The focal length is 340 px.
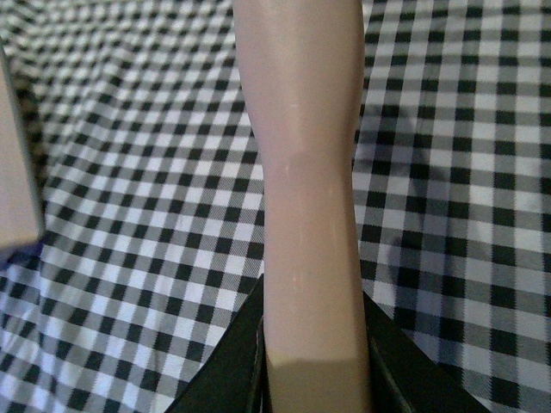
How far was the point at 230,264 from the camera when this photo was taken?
21.0 centimetres

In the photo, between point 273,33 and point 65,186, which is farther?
point 65,186

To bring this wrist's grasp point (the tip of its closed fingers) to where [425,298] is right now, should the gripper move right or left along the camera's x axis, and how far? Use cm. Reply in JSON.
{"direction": "right", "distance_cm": 6.9}

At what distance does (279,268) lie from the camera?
7.8 centimetres

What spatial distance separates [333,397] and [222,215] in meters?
0.167

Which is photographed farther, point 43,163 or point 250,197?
point 43,163

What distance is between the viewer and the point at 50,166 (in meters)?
0.283

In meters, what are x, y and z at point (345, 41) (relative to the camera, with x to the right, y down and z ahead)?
(0.019, -0.046, 0.092)

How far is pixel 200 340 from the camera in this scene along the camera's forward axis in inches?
7.71

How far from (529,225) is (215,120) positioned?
209 millimetres

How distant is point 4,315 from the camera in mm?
246

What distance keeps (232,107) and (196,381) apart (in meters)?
0.224

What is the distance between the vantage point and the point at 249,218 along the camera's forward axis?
0.721 feet

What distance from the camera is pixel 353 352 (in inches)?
2.81

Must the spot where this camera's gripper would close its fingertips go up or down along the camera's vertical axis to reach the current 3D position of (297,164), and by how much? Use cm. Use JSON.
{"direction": "up", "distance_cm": 3.4}

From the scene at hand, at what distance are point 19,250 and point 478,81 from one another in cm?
34.5

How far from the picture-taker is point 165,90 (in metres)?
0.282

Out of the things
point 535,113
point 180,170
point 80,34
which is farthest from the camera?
point 80,34

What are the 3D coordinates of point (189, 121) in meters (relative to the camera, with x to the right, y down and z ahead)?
(-0.066, -0.069, 0.264)

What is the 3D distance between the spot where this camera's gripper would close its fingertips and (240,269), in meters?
0.111

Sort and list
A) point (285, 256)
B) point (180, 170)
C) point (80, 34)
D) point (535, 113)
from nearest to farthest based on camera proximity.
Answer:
point (285, 256) < point (535, 113) < point (180, 170) < point (80, 34)

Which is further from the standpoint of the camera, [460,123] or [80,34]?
[80,34]

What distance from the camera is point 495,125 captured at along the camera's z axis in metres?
0.202

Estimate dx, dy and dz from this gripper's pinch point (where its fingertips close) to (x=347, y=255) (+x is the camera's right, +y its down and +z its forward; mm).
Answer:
(8, -12, -23)

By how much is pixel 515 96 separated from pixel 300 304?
0.697 ft

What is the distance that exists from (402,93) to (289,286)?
19.5cm

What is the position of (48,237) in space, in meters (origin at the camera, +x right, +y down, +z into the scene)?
(-0.169, 0.020, 0.252)
